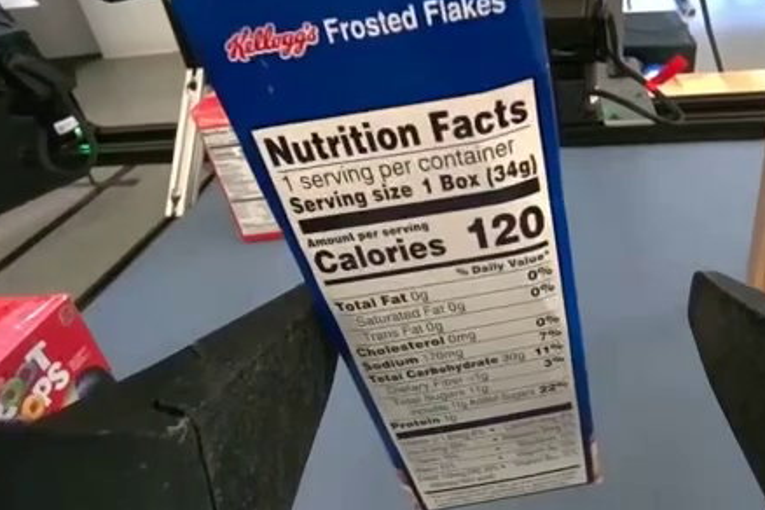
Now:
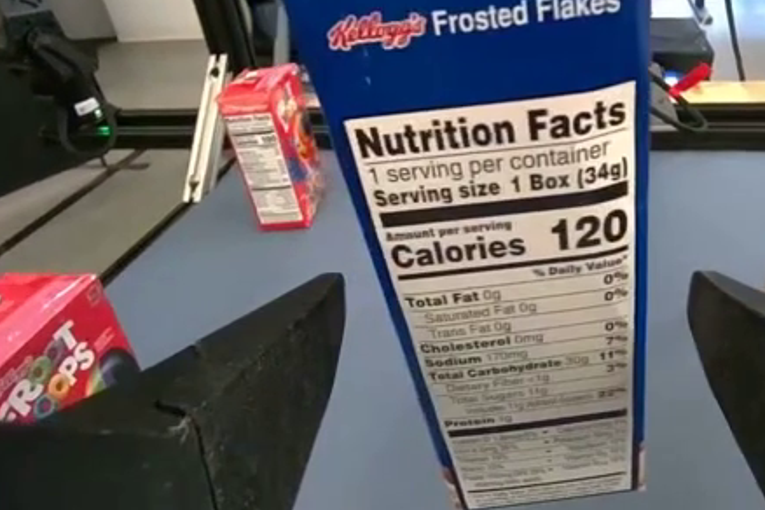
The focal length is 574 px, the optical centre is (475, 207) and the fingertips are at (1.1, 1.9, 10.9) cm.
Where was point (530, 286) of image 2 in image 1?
[456, 285]
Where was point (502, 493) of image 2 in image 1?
[458, 492]
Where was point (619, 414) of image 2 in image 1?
[563, 408]
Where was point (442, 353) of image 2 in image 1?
[378, 356]
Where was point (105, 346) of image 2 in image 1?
[81, 365]
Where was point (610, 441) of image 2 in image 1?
[559, 435]
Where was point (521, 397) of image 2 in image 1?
[463, 396]
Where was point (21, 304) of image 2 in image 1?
out of view
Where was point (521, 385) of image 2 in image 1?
[461, 384]
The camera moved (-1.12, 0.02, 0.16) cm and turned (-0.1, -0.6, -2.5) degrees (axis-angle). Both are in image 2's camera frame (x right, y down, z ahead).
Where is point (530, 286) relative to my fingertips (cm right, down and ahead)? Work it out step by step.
In image 1: (456, 285)
Lens distortion: small
Corrected for the turn = (456, 285) rotated by (0.1, 0.6, 2.5) degrees = (459, 283)
Parallax in x = 459 - 530 = -71 px
Pixels from centre = 459 - 475 = -16 px
Depth = (focal length × move right - pixels from centre × move ahead) / parallax = (574 × (-1.12) - (-16) × 0.16) / (-71) = (-642.88 - (-2.56)) / (-71) = -640.32 / (-71) = 9.0 cm
Right of the camera = (x - centre x) × depth / focal length = (530 - 475) × 9.0 / 574 = 0.9 cm
Down from the camera = (y - centre y) × depth / focal length = (286 - 207) × 9.0 / 574 = 1.2 cm
Offset = (right, down, depth) - fingertips = (0.9, 1.2, 9.0) - (1.1, 1.9, 10.9) = (-0.2, -0.7, -1.9) cm
Would the fingertips close on that exact spot? maybe
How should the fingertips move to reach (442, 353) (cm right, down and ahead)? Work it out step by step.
In image 1: (378, 356)
Lens distortion: small
Corrected for the turn = (378, 356) rotated by (0.1, 0.6, 2.5) degrees = (378, 350)
Parallax in x = 378 - 442 = -64 px
Pixels from centre = 378 - 475 = -97 px
Depth = (focal length × move right - pixels from centre × move ahead) / parallax = (574 × (-1.12) - (-97) × 0.16) / (-64) = (-642.88 - (-15.52)) / (-64) = -627.36 / (-64) = 9.8 cm
Right of the camera = (x - centre x) × depth / focal length = (442 - 475) × 9.8 / 574 = -0.6 cm
Down from the camera = (y - centre y) × depth / focal length = (353 - 207) × 9.8 / 574 = 2.5 cm
Offset = (right, down, depth) - fingertips = (-0.6, 2.5, 9.8) - (1.1, 1.9, 10.9) = (-1.7, 0.6, -1.1) cm
Would the fingertips close on that exact spot? yes
